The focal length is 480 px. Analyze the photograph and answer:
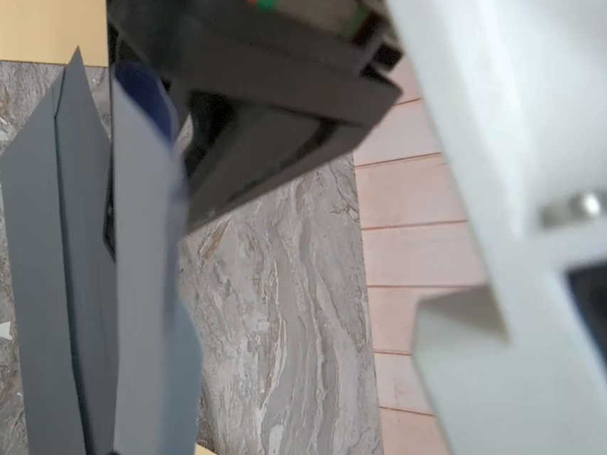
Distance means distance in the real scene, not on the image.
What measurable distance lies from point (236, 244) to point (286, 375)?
0.134 meters

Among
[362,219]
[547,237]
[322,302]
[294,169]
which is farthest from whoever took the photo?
[362,219]

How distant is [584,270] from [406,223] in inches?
23.23

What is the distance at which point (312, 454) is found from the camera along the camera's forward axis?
517 mm

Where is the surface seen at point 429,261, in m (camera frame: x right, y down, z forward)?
(0.135, 0.036, 0.653)

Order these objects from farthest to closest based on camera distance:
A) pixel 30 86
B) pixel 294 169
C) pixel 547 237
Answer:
pixel 30 86
pixel 294 169
pixel 547 237

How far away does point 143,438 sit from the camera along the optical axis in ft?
0.254

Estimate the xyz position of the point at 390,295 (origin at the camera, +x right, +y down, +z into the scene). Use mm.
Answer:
(96, 77, 671)

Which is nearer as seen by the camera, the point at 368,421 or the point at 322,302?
the point at 322,302

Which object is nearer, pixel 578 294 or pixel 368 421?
pixel 578 294

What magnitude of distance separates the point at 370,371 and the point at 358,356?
0.113 feet

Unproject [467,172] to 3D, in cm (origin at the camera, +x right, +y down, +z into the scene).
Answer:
(2.1, -0.7, 7.8)

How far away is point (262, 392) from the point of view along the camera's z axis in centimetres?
45.3

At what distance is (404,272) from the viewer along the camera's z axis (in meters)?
0.664

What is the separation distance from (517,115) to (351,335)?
53.7cm

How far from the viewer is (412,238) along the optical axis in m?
0.661

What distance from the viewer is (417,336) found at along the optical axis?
0.088 m

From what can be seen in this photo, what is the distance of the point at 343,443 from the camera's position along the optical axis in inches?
22.45

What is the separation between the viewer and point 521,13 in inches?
3.37

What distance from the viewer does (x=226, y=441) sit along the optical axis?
0.408 meters

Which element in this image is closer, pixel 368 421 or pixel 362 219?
pixel 368 421

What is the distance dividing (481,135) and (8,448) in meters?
0.284
